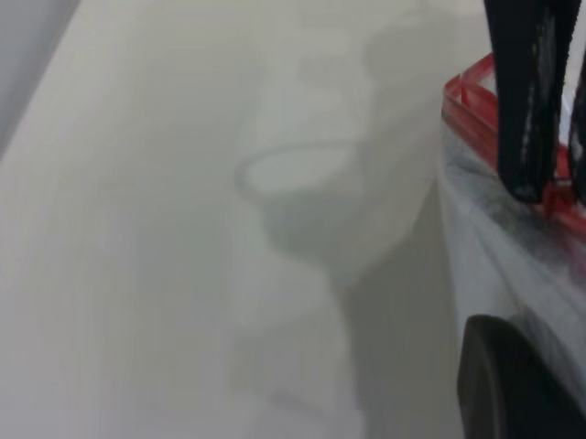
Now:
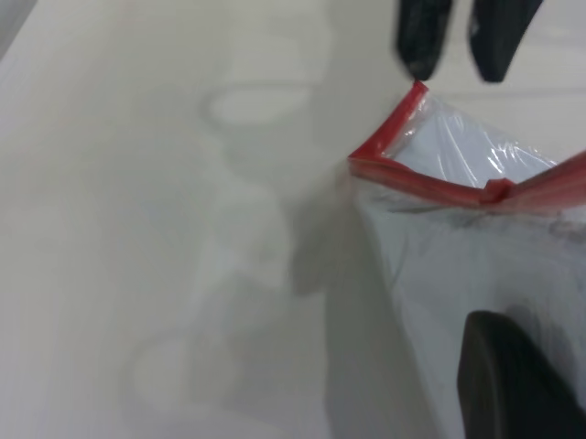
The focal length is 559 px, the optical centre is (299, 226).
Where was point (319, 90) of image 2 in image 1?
[355, 108]
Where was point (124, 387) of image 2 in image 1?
[177, 423]
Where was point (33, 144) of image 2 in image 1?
[80, 182]
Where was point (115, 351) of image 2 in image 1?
[167, 387]
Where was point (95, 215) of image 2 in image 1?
[142, 250]
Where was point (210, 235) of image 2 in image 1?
[253, 264]
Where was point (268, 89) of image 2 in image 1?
[304, 111]
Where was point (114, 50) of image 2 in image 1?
[153, 83]
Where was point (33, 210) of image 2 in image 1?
[83, 248]
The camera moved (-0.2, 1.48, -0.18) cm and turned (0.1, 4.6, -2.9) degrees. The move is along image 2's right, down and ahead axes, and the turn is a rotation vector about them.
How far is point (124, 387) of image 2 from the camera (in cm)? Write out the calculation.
Match in image 1: (177, 423)
Lens distortion: small
With the camera's turn undone = (177, 423) rotated by (-0.1, -4.6, 2.9) degrees = (119, 421)
Parallax in y = 421 - 387 = 34 px
Pixels from centre = 421 - 226 = 195 px
Depth = (focal length * move down - pixels from centre * move ahead) / parallax = (559 * 1.48 - 195 * (-0.18)) / 34 = (827.32 - (-35.1)) / 34 = 862.42 / 34 = 25.4 cm
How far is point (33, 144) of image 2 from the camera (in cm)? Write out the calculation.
Match in image 1: (80, 182)
Lens distortion: small
With the camera's turn undone = (80, 182) rotated by (-0.1, -4.6, 2.9) degrees = (29, 169)
Parallax in y = 169 - 144 = 25 px
Pixels from centre = 169 - 226 = -57 px
Depth = (focal length * move down - pixels from centre * move ahead) / parallax = (559 * 1.48 - (-57) * (-0.18)) / 25 = (827.32 - 10.26) / 25 = 817.06 / 25 = 32.7 cm
